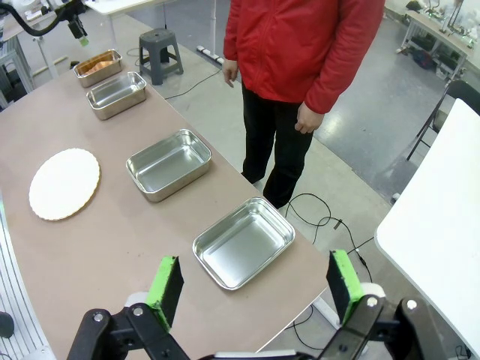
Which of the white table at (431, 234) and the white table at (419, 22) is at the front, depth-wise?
white table at (431, 234)
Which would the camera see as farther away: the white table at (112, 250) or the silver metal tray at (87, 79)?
silver metal tray
